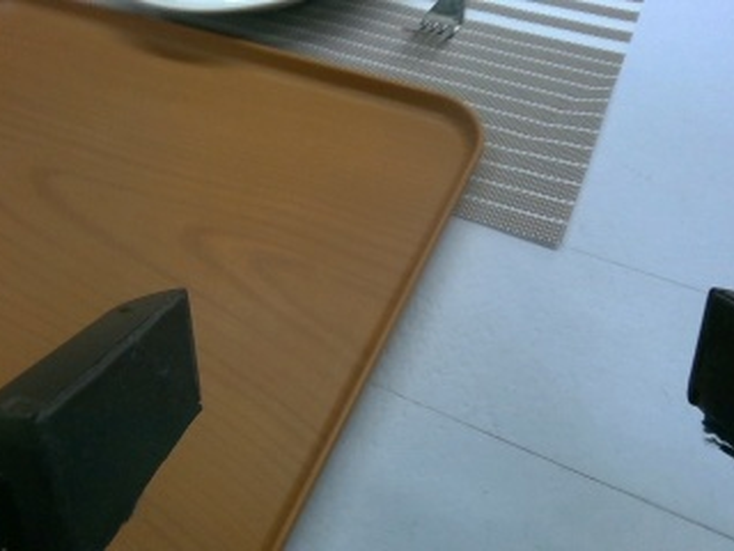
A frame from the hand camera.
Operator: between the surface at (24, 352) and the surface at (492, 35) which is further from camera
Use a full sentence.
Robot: From the camera's viewpoint, the farther of the surface at (24, 352) and the surface at (492, 35) is the surface at (492, 35).
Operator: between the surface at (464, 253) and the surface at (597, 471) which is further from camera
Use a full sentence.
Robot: From the camera's viewpoint, the farther of the surface at (464, 253) and the surface at (597, 471) is the surface at (464, 253).
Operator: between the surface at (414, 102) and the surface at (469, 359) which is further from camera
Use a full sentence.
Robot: From the camera's viewpoint, the farther of the surface at (414, 102) and the surface at (469, 359) is the surface at (414, 102).
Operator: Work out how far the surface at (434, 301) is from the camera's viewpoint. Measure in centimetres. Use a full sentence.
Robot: Relative to the camera, the surface at (434, 301) sits at a depth of 21.0 centimetres.
